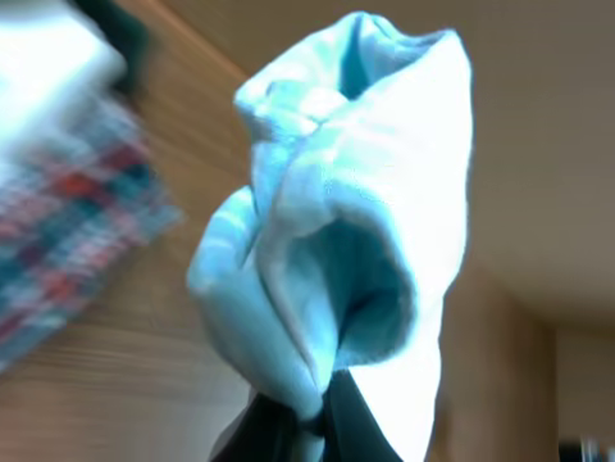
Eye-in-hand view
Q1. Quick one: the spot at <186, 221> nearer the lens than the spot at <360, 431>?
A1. no

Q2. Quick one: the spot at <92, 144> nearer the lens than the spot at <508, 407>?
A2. yes

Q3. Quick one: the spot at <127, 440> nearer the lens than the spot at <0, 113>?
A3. no

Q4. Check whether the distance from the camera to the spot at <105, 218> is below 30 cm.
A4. yes

